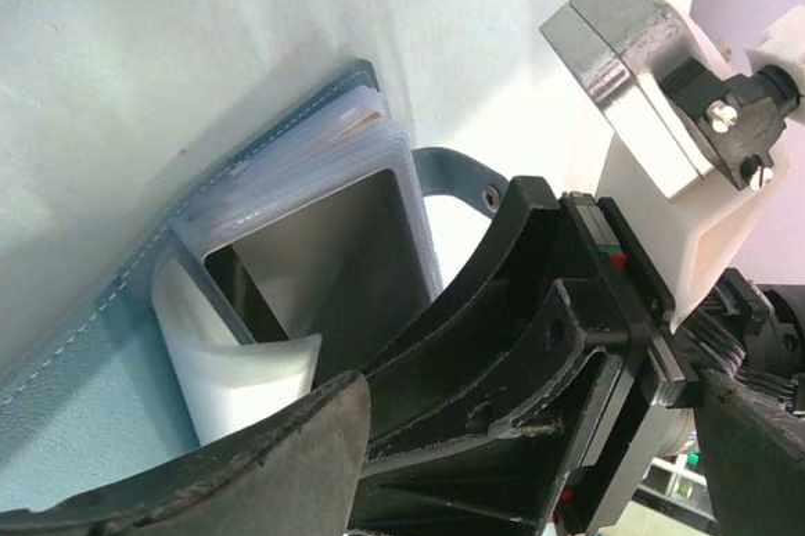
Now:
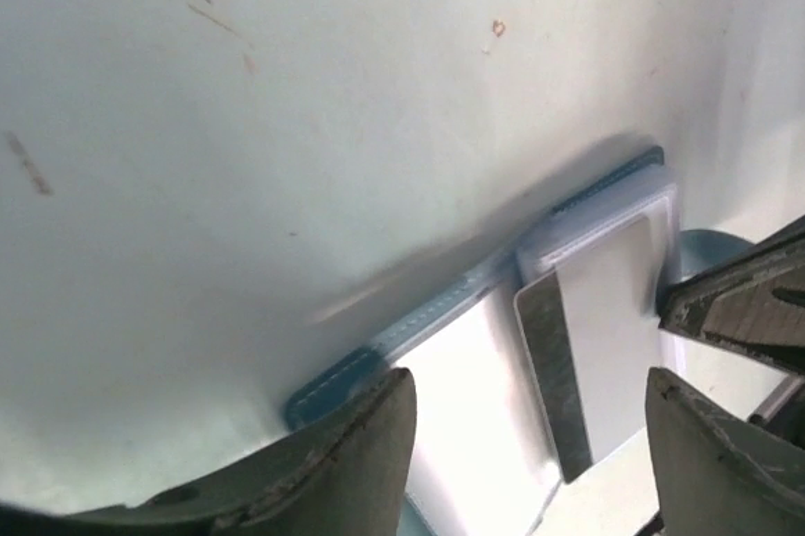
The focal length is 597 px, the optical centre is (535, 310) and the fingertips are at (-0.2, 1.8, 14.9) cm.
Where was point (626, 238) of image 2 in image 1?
[346, 202]
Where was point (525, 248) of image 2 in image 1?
[188, 221]
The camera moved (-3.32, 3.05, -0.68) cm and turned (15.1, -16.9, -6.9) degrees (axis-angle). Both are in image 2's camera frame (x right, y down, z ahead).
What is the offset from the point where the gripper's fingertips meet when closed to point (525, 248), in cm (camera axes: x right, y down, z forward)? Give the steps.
Match in image 1: (188, 221)
Lens distortion: small
Corrected for the turn = (188, 221) rotated by (-15.1, 16.9, 6.9) degrees = (399, 355)
Shift in x = 399 − 525 = -126 px
Pixels from centre = 399 − 535 = -136 px
Depth = (focal length × move right − pixels from centre × move ahead) / shift = (597 × (-3.32) − (-136) × (-0.68)) / (-126) = (-1982.04 − 92.48) / (-126) = -2074.52 / (-126) = 16.5 cm
Right of the camera = (x − centre x) × depth / focal length = (525 − 535) × 16.5 / 597 = -0.3 cm
Down from the camera = (y − centre y) × depth / focal length = (248 − 310) × 16.5 / 597 = -1.7 cm
Offset = (right, down, depth) − fingertips = (-0.3, -1.7, 16.5) − (-0.2, 1.8, 14.9) = (-0.1, -3.5, 1.6) cm
Is that point where the fingertips would close? no
